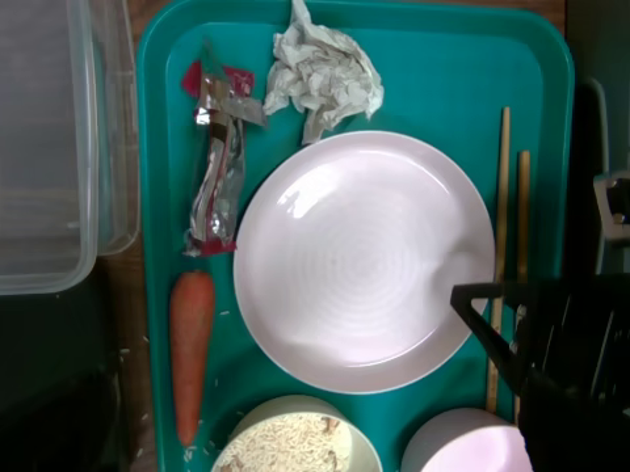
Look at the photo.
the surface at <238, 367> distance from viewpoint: 12.4 in
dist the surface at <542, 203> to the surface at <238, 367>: 10.4 in
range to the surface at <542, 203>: 12.9 in
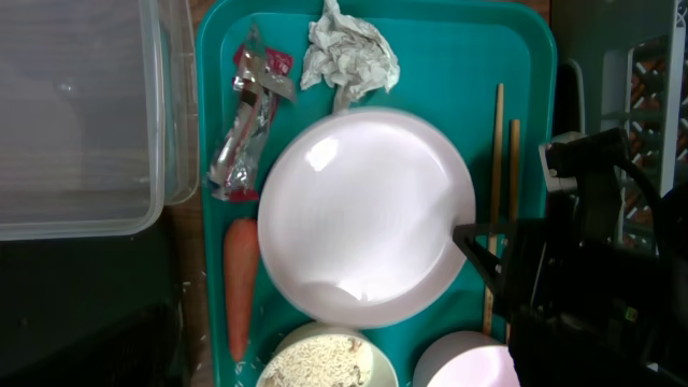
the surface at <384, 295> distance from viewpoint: 12.7 in
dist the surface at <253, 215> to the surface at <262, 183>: 1.1 in
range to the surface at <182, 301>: 11.9 in
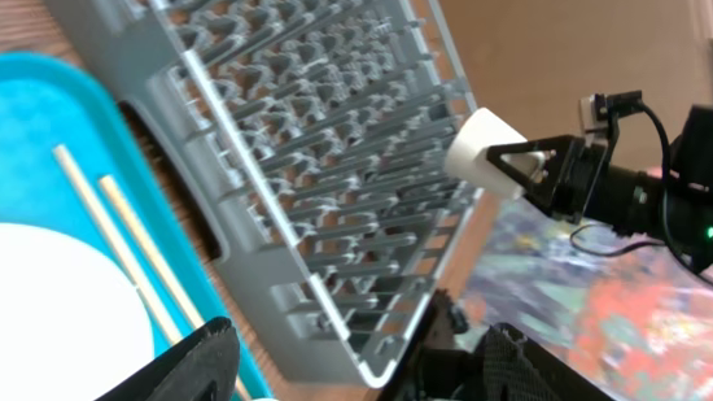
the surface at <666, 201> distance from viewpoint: 13.8 in
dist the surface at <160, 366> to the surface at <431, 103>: 26.6 in
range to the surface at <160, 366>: 2.7 in
